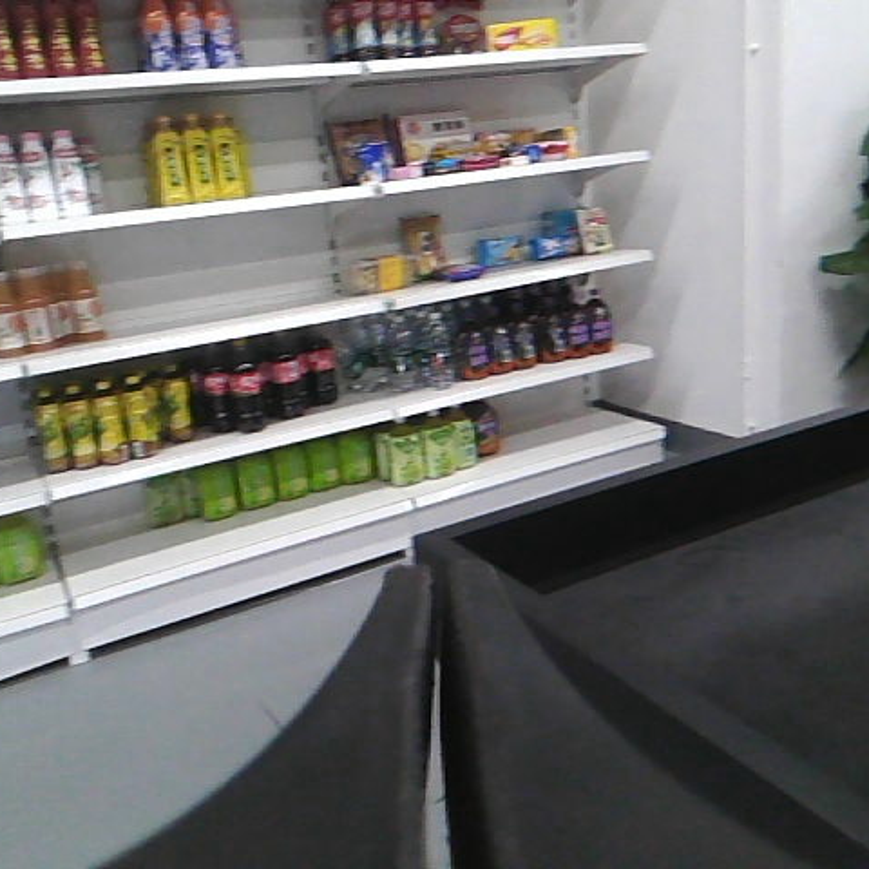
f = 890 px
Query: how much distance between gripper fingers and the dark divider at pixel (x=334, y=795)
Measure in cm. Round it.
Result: 5 centimeters
